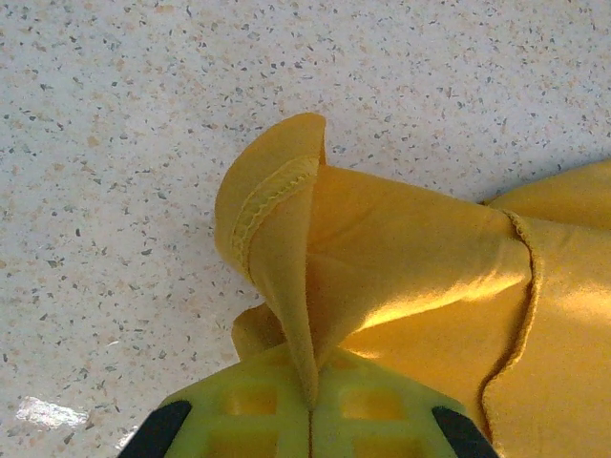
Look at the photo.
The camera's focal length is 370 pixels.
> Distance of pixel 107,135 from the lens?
6.3 in.
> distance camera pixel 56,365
6.0 in.
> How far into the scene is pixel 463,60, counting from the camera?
8.2 in.
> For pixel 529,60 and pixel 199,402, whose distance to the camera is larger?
Pixel 529,60.
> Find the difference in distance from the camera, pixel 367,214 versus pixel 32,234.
1.4 in.
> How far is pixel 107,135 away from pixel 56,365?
3.9 in.
